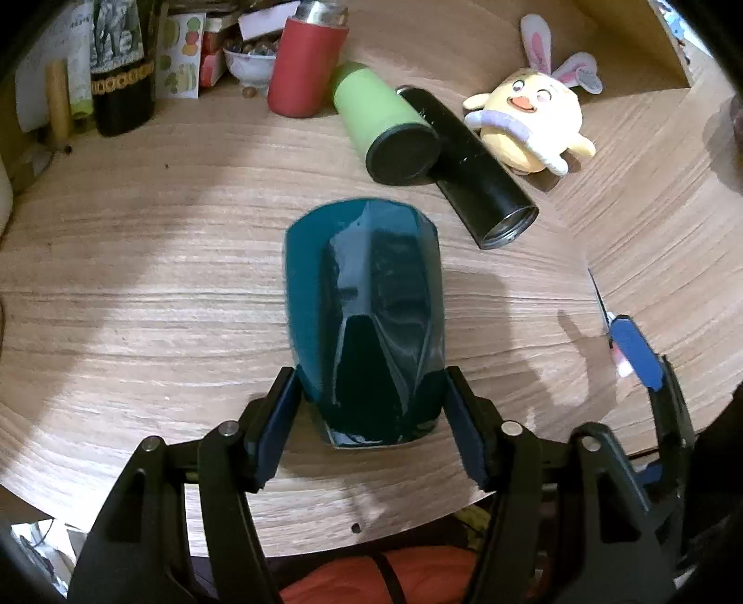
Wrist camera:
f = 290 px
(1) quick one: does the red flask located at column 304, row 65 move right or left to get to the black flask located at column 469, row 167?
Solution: right
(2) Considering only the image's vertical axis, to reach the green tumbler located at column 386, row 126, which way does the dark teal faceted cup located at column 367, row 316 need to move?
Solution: up
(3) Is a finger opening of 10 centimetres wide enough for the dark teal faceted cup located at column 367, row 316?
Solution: Yes.
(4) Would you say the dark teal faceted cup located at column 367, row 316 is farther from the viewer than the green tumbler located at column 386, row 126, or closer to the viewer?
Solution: closer
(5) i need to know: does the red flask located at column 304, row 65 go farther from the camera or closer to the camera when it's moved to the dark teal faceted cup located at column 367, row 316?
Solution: closer
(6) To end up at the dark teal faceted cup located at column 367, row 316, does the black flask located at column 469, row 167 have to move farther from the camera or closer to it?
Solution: closer
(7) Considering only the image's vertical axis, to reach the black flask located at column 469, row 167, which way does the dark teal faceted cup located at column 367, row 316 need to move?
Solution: up
